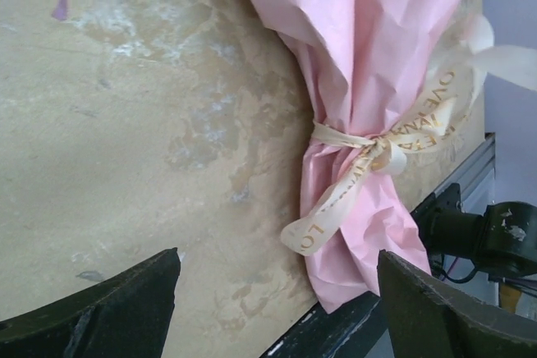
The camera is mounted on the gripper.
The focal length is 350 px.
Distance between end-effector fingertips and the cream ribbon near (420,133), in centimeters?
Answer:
around 16.7 centimeters
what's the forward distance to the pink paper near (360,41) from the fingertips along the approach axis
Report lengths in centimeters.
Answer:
around 14.8 centimeters
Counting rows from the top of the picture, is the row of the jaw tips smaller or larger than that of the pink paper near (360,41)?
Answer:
larger
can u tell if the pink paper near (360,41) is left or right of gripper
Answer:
right
